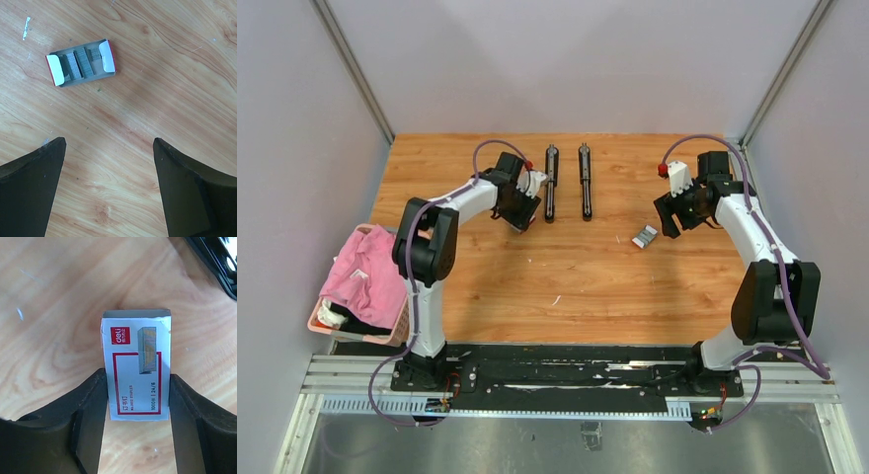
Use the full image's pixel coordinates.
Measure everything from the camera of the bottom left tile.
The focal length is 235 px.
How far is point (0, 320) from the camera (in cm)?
13.5
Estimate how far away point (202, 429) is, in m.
0.067
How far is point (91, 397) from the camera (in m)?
0.098
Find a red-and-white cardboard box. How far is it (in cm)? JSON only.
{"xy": [135, 345], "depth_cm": 12.5}
